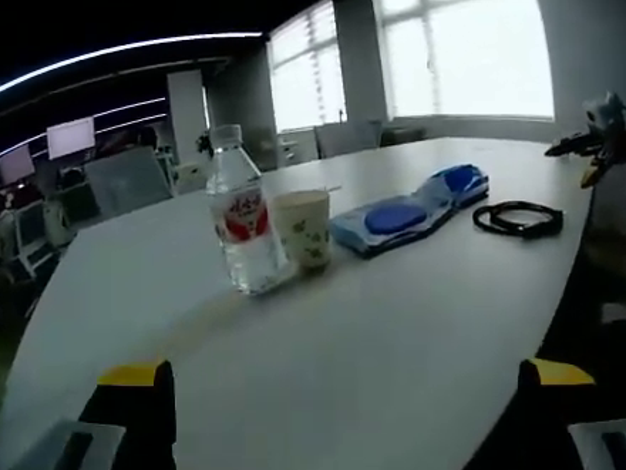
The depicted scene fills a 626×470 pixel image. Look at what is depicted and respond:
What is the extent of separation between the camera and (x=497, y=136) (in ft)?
6.885

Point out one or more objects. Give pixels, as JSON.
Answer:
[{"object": "water bottle", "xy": [239, 227]}]

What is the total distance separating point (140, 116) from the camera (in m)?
4.940

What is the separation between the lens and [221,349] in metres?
0.247

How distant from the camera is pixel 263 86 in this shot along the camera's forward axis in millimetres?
4686

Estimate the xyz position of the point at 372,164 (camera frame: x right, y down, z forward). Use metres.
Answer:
(0.212, -0.256, 1.064)

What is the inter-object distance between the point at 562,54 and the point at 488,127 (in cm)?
95.3

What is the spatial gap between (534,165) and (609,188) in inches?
63.57

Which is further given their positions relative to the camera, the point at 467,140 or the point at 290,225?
the point at 467,140

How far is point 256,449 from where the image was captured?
0.489 feet

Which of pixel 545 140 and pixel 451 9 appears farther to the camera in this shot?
pixel 451 9

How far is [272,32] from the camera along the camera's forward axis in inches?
158.26

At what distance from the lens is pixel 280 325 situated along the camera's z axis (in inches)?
10.64

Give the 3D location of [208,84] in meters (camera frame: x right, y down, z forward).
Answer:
(-2.394, -3.221, 5.780)

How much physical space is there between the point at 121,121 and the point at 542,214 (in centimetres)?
635.4

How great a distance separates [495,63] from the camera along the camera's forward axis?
73.88 inches

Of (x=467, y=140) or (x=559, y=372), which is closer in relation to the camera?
(x=559, y=372)

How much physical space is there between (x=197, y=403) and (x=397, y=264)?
0.851ft
